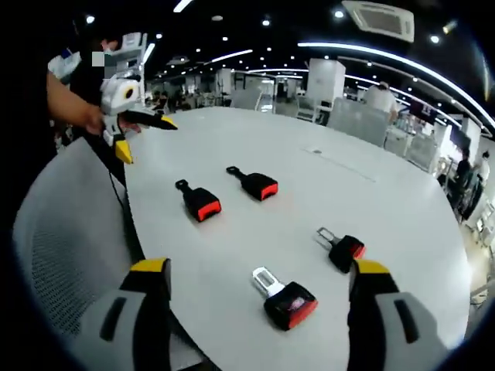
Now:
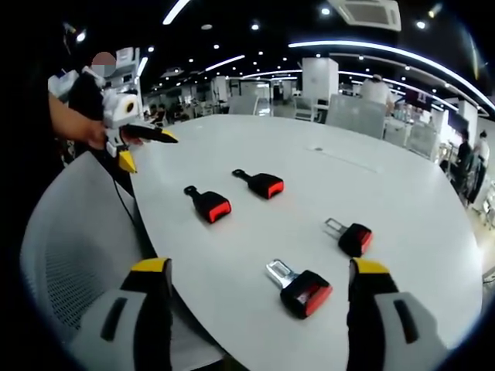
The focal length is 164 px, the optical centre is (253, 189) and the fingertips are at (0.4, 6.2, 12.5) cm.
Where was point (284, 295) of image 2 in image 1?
[268, 305]
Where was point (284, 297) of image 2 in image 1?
[268, 307]
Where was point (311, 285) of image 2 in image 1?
[296, 297]
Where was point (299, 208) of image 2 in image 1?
[292, 213]
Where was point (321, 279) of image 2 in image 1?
[306, 292]
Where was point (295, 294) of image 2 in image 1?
[279, 305]
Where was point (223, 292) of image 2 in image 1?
[208, 297]
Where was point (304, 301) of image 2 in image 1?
[288, 313]
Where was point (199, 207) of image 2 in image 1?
[189, 204]
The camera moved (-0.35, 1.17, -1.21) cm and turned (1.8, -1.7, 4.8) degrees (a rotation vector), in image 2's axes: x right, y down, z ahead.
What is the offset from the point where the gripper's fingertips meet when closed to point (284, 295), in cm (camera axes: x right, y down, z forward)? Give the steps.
Match in image 1: (268, 305)
Lens distortion: too large to triangulate
Depth by eye: about 15.3 cm
Right of the camera: about 3.5 cm
Down from the camera: about 11.9 cm
From the fingertips = (right, down, depth) - fingertips = (3.5, 11.9, 15.3) - (0.4, 6.2, 12.5) = (3.1, 5.7, 2.8) cm
Would closing now pinch that exact spot? no
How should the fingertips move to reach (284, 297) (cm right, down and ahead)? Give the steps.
Match in image 1: (268, 307)
Lens distortion: too large to triangulate
Depth by eye: about 15.3 cm
Right of the camera: about 3.5 cm
Down from the camera: about 12.2 cm
From the fingertips = (right, down, depth) - fingertips = (3.5, 12.2, 15.3) - (0.4, 6.2, 12.5) = (3.1, 6.0, 2.8) cm
Would closing now pinch that exact spot? no
